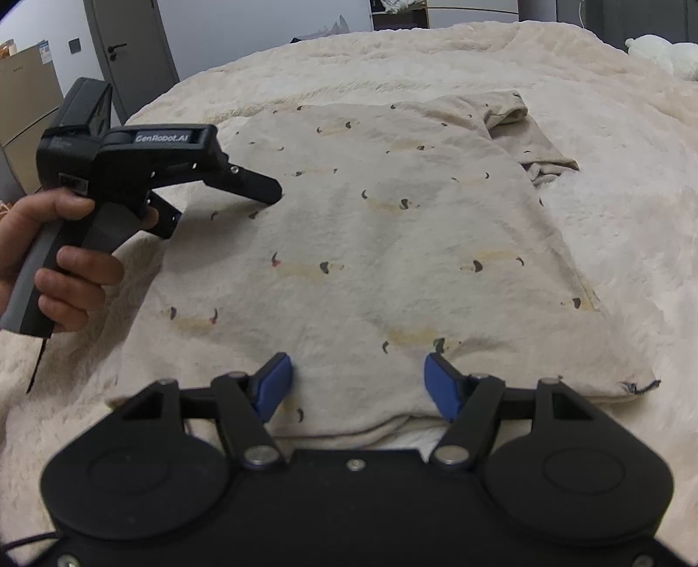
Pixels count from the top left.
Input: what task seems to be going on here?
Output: it looks like someone is using hand-held grippers to handle a piece of clothing or fabric, maybe to spread it out or fold it.
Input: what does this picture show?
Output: it shows a patterned beige cloth item lying on a fluffy cream blanket, with a hand-held black gripper at the left and another gripper's blue-tipped fingers in the foreground.
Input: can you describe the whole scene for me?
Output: a beige piece of fabric with a small scattered print is spread out on a fluffy cream blanket. a hand on the left holds a black gripper marked genrobot.ai over it, and another black gripper with blue-tipped fingers fills the bottom of the view. a grey door, white walls and a cardboard box can be seen in the background.
Input: Next: the cream fluffy blanket at (611, 183) or point (148, 160), which is closer to the camera?
Output: point (148, 160)
